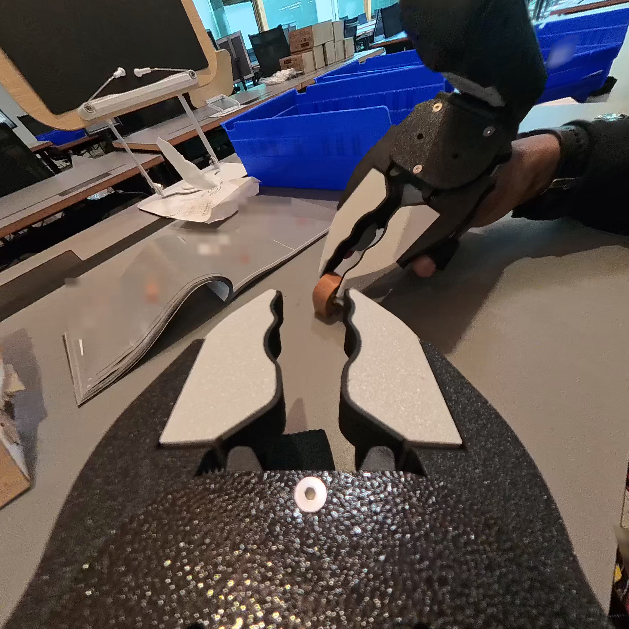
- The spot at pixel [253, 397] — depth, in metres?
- Roughly 0.072 m from the viewpoint.
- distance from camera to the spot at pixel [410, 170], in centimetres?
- Depth: 18.2 cm.
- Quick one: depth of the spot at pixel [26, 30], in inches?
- The spot at pixel [26, 30] sits about 14.7 in away.
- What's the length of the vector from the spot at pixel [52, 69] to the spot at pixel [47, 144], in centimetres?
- Roughly 364.7 cm.
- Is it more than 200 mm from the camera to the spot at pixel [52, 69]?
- yep
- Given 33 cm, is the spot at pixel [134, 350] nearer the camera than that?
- yep
